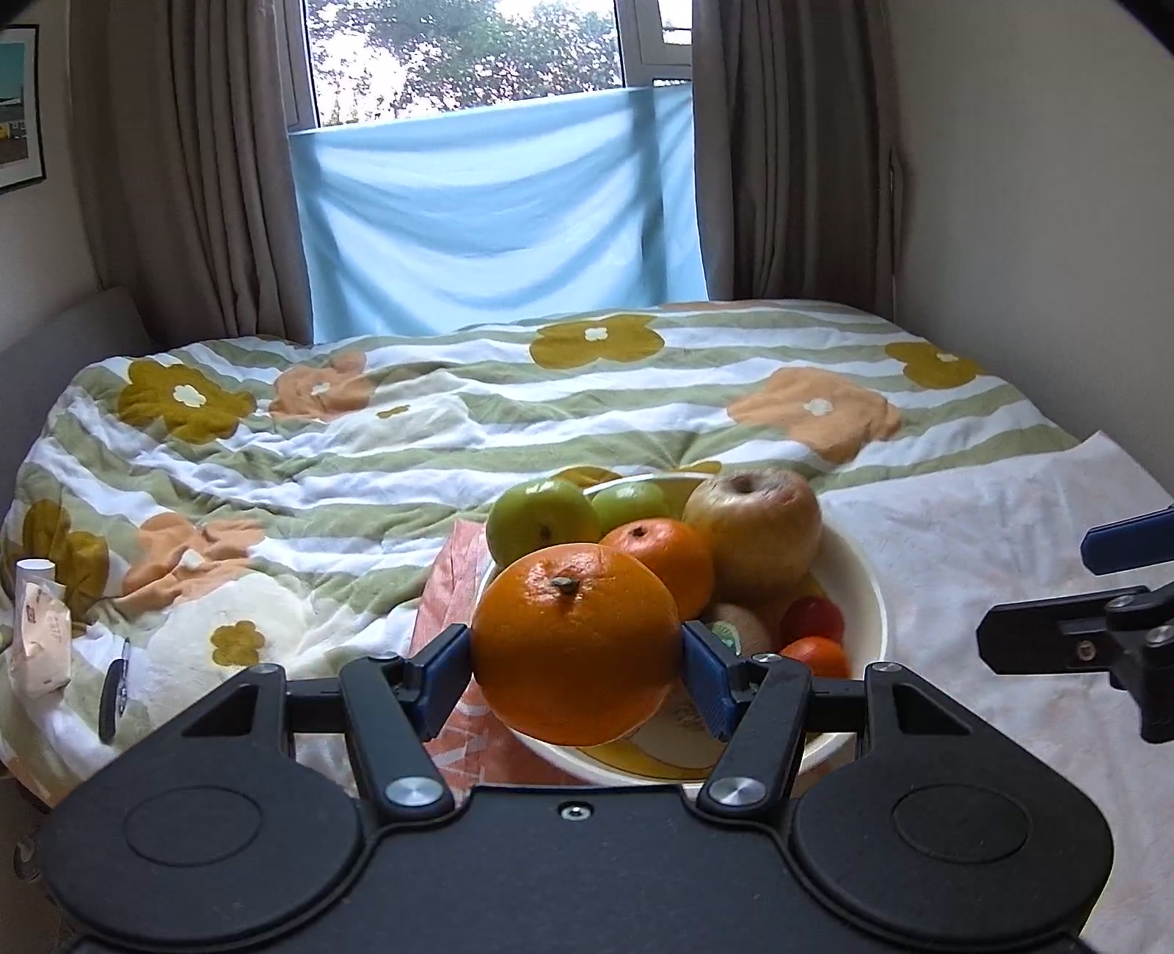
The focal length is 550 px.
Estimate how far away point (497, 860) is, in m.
0.051
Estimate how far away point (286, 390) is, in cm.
103.7
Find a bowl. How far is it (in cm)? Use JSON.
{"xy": [869, 594], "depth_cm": 23.3}
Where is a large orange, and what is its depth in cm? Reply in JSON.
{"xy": [575, 646], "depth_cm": 12.1}
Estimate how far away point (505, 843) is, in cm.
5.4
